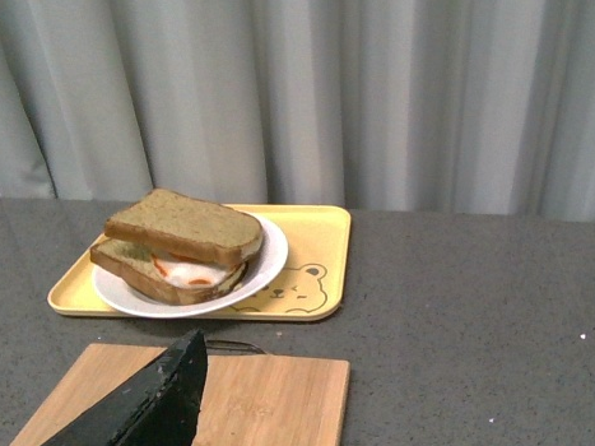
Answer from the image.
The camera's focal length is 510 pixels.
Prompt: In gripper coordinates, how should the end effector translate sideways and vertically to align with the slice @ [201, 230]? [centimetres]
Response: 17.2 cm to the left / 18.8 cm down.

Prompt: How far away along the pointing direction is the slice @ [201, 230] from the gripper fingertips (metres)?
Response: About 0.368 m.

